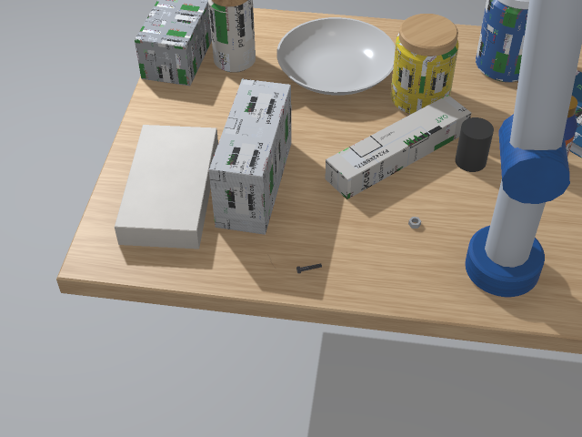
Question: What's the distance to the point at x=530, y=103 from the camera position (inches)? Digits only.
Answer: 30.5

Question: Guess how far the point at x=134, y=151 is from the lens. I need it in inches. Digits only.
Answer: 44.0

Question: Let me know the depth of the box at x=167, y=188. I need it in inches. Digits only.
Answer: 40.5

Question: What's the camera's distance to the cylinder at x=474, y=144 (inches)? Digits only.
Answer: 41.5

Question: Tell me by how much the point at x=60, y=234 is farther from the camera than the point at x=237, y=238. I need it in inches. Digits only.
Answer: 32.3

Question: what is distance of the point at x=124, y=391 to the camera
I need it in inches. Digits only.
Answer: 62.4

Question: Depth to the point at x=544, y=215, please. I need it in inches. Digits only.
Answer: 40.9

